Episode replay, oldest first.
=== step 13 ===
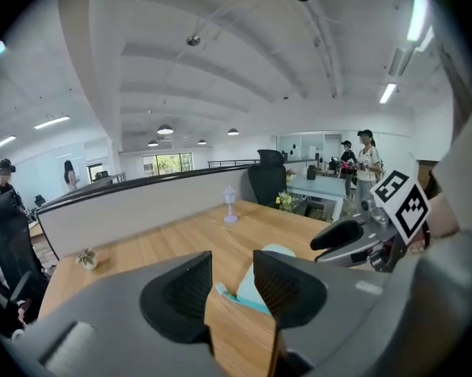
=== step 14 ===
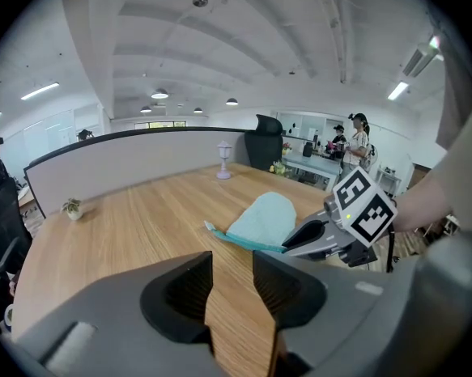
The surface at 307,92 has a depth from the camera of 3.8 meters.
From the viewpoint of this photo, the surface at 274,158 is 1.2 meters away.
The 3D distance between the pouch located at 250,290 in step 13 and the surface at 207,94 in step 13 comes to 5.5 meters.
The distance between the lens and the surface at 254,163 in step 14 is 1.0 meters.
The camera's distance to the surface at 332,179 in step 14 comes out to 1.0 meters.
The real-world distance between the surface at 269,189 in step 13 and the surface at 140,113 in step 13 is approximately 5.8 meters.
